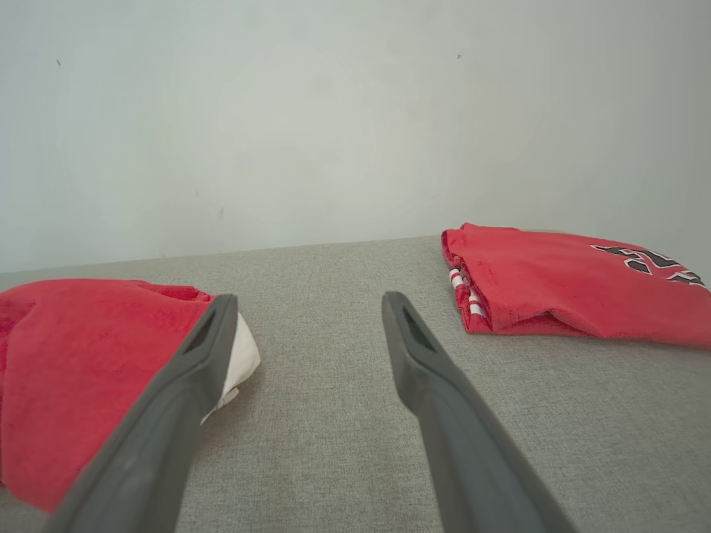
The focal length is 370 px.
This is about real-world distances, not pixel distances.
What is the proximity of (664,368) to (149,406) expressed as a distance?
0.312 m

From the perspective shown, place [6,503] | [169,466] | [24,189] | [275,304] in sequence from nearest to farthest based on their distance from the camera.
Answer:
[169,466], [6,503], [275,304], [24,189]

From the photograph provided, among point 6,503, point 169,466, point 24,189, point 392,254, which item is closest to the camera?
point 169,466

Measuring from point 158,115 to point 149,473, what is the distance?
60.3 centimetres

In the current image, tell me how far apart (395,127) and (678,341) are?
1.453ft

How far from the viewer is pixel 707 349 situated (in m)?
0.266

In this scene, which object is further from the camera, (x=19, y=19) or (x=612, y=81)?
(x=612, y=81)

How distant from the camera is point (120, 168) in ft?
1.818

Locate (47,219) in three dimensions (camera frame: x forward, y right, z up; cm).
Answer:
(57.1, -52.4, 8.2)

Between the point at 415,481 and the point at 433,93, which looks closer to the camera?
the point at 415,481

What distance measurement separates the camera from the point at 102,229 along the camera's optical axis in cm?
58.9

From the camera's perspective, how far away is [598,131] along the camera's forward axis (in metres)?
0.609

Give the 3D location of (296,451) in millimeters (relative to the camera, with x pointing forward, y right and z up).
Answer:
(191, -32, -101)

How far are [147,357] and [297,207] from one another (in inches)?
18.47

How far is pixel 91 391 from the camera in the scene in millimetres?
147

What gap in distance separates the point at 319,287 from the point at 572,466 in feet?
0.749

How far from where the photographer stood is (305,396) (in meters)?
0.223

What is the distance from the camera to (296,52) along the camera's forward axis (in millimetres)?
522

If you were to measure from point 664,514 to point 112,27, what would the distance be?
2.373 ft

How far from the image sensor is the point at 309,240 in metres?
0.639

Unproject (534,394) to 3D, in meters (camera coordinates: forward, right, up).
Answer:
(0.229, 0.110, -0.080)

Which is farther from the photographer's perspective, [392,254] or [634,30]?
[634,30]

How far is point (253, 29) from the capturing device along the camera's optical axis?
50.4 cm
